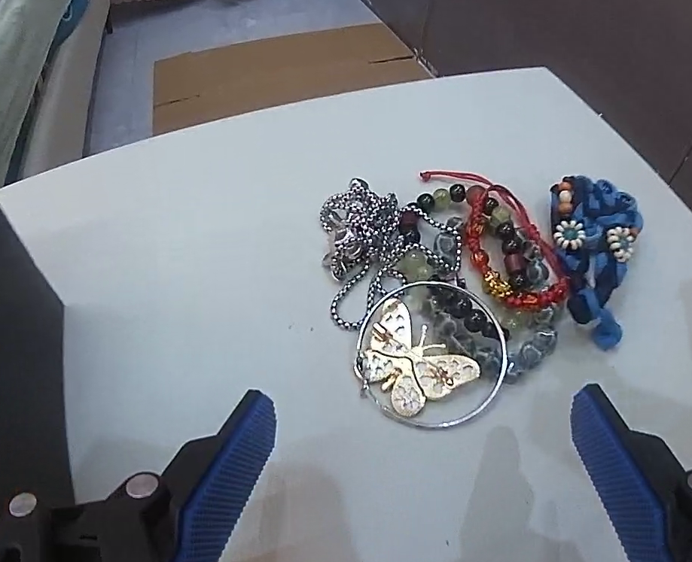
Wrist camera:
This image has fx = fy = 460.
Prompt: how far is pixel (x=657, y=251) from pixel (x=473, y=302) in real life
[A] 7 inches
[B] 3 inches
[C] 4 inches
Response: C

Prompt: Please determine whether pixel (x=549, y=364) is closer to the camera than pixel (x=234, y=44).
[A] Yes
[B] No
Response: A

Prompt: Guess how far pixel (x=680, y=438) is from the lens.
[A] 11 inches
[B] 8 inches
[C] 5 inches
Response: C

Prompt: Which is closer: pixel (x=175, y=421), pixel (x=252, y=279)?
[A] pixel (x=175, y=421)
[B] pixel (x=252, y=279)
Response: A

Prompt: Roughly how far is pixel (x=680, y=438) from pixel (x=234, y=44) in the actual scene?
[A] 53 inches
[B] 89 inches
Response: A

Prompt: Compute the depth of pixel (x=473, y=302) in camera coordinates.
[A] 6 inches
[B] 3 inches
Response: A

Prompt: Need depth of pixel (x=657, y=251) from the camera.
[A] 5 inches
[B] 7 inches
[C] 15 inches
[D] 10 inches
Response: B

